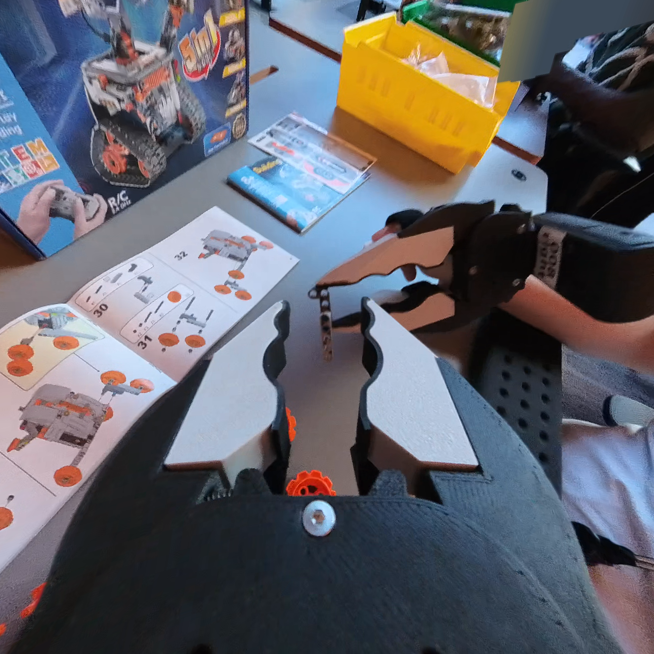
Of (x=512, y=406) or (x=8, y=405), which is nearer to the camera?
(x=8, y=405)

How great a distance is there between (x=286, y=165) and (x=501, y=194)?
40.3 centimetres

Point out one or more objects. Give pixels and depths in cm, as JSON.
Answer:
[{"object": "yellow bin", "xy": [407, 106], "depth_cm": 46.3}, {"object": "grey tabletop", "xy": [442, 184], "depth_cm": 48.5}, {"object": "blue toy robot box", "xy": [124, 106], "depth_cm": 24.6}, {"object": "small orange wheel", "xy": [310, 483], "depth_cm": 21.1}, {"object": "open building booklet", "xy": [141, 318], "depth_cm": 24.5}]

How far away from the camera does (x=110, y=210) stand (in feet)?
0.94

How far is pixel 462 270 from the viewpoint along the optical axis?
208mm

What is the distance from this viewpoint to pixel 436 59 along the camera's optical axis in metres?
0.52

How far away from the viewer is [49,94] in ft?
0.65

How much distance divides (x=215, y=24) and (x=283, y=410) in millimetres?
402

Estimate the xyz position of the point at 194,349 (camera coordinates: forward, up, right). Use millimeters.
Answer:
(243, -20, -117)

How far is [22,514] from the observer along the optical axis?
174 mm

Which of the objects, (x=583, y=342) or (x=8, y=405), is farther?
(x=583, y=342)

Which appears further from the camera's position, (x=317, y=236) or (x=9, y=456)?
(x=317, y=236)

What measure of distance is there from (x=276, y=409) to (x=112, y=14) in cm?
32.4

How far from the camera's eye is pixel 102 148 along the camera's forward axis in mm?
248

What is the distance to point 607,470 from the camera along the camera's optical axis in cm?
25.3

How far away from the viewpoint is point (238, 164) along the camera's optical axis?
0.38 meters

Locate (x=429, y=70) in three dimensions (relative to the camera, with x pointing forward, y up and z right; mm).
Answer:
(517, 483, 193)

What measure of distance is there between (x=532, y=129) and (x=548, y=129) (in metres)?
0.20
